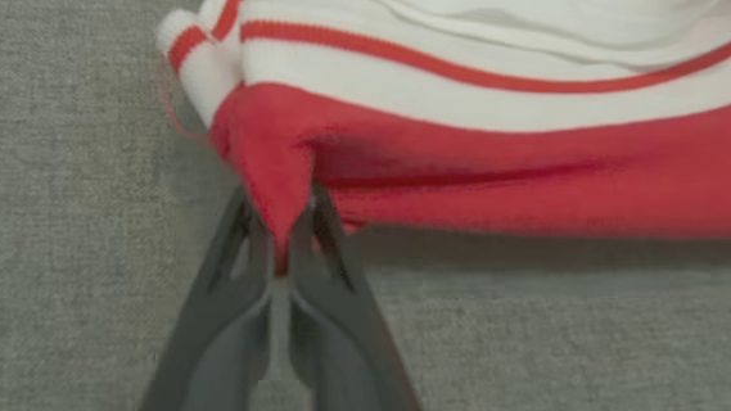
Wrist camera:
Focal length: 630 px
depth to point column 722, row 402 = 14.5 centimetres
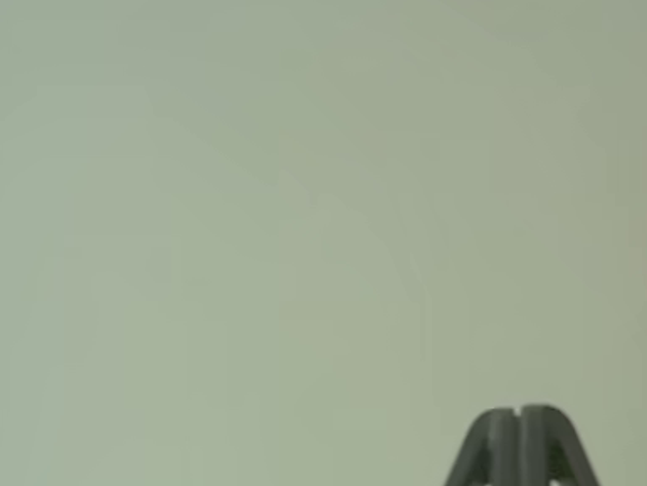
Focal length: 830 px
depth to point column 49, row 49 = 71.8 centimetres
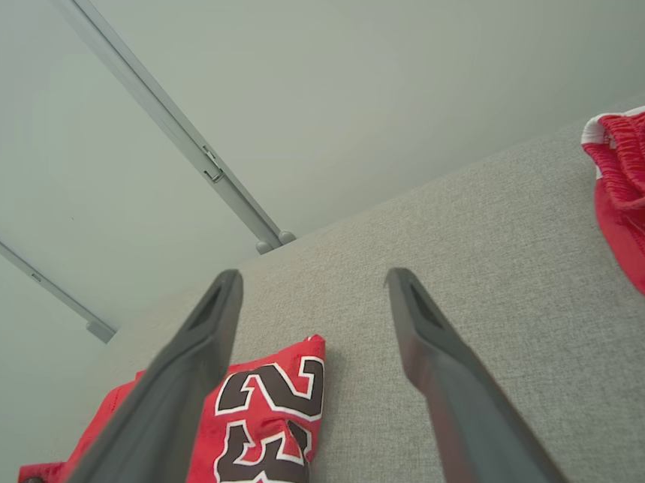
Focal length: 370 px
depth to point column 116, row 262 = 101.1 centimetres
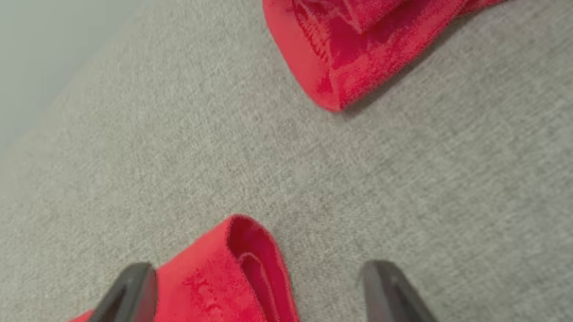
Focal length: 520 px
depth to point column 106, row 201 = 21.0 centimetres
